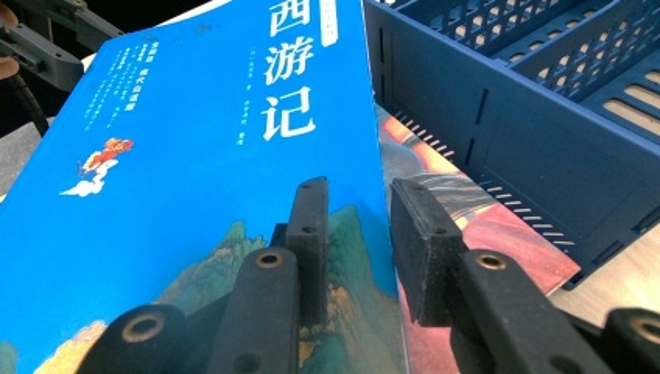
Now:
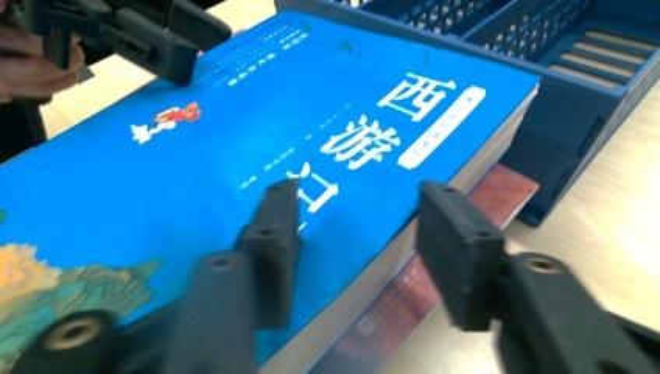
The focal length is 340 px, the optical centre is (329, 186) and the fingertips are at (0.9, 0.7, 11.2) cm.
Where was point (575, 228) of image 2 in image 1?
[619, 299]
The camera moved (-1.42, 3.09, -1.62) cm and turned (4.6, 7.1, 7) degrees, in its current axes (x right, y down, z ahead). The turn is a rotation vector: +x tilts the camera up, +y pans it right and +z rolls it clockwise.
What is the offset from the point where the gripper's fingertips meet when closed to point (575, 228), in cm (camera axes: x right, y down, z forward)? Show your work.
In image 1: (619, 299)
Lens distortion: small
Without the rotation = (619, 299) rotated by (-4.6, -7.1, -7) degrees = (571, 286)
Shift in y = 286 − 228 = 58 px
Pixels from centre = 286 − 186 = 100 px
Depth = (focal length × move down − pixels from centre × move ahead) ÷ shift = (340 × 3.09 − 100 × (-1.62)) ÷ 58 = (1050.6 − (-162)) ÷ 58 = 1212.6 ÷ 58 = 20.9 cm
Right of the camera ≈ 15.3 cm
Down from the camera ≈ 2.6 cm
Offset = (right, down, depth) − fingertips = (15.3, 2.6, 20.9) − (0.9, 0.7, 11.2) = (14.4, 1.9, 9.7) cm
Is that point where the fingertips would close? no
